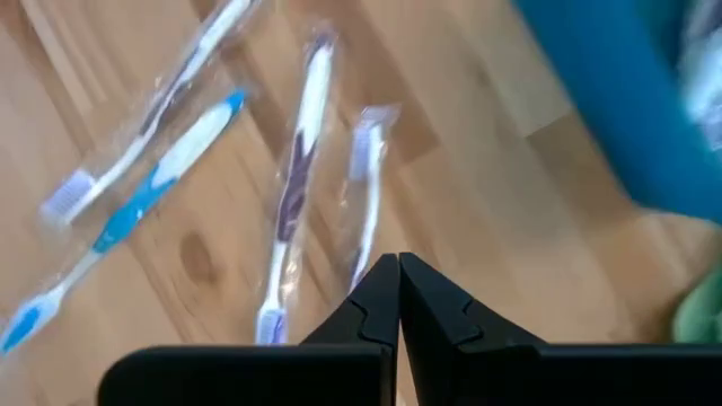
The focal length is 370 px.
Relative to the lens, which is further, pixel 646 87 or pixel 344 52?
pixel 344 52

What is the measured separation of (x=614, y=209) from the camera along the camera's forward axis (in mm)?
202

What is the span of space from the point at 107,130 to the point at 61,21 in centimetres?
7.1

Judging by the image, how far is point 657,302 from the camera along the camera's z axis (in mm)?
198

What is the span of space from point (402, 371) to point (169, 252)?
0.144m

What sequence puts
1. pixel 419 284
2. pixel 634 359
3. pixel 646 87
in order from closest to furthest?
1. pixel 634 359
2. pixel 419 284
3. pixel 646 87

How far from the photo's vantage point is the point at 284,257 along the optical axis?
19.8 cm

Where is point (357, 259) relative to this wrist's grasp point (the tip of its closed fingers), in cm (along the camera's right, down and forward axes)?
(-1.6, 1.3, 9.2)

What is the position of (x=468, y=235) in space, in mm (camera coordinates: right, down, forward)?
(56, 18, 202)

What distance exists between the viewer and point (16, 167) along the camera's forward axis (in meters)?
0.207

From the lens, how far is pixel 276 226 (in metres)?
0.201

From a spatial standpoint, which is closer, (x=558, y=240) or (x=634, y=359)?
(x=634, y=359)

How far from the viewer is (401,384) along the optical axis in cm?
19.7

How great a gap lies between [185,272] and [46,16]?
17.2 centimetres

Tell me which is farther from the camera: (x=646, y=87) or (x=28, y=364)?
(x=28, y=364)

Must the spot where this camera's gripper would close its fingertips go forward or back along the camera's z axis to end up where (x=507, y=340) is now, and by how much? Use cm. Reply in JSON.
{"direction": "back", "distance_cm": 5.1}

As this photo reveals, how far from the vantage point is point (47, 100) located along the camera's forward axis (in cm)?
21.0

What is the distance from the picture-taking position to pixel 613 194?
20.2cm

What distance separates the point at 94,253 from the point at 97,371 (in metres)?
0.065

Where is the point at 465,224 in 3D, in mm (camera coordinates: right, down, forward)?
(54, 12, 202)

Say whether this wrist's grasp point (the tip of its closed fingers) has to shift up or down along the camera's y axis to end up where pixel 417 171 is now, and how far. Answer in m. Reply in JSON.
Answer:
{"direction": "up", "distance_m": 0.036}

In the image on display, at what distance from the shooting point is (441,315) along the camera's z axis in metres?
0.067

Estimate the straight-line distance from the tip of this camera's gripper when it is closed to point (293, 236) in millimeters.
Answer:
103

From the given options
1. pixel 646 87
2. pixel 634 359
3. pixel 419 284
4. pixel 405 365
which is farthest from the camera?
pixel 405 365

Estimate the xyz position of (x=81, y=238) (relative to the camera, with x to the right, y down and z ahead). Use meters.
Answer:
(-0.161, 0.020, 0.204)
